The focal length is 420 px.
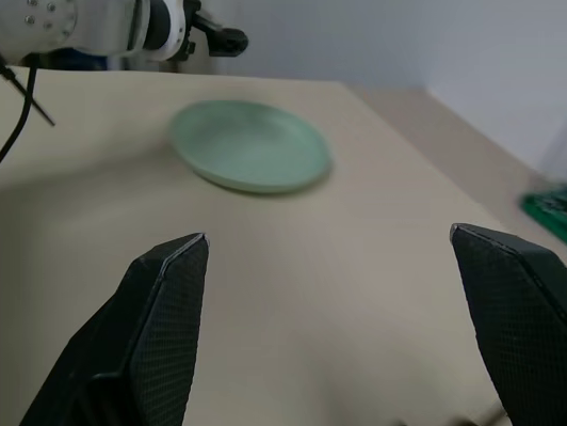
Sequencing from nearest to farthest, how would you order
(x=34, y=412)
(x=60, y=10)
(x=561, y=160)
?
1. (x=34, y=412)
2. (x=60, y=10)
3. (x=561, y=160)

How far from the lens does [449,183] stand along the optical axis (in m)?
0.573

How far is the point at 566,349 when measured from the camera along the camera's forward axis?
6.1 cm

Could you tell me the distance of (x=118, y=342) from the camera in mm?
61

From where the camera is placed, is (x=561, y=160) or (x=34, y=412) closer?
(x=34, y=412)

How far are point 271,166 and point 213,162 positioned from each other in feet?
0.229

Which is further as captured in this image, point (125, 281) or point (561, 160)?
point (561, 160)

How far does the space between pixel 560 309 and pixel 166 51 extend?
1.331 feet

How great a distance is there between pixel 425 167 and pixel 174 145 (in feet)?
1.139

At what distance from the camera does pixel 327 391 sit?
11.21 inches

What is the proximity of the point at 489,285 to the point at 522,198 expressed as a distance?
573 mm

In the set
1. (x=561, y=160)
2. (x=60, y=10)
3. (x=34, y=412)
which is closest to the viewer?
(x=34, y=412)

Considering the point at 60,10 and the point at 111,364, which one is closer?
the point at 111,364

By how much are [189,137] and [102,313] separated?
1.472 ft

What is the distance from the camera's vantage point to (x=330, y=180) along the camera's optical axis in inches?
20.01

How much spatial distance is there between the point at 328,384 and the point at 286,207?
7.97 inches

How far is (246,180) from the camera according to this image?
44.1 cm

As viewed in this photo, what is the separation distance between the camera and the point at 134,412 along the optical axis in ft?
0.197

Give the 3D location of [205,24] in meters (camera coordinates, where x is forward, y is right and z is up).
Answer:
(0.442, -0.082, 0.197)

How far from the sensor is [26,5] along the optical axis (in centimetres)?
26.8

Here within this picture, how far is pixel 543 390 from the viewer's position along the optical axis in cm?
6.6

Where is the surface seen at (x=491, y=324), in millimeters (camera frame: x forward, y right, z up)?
(82, 41, -22)

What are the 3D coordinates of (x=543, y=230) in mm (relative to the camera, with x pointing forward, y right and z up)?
(539, 338, -22)
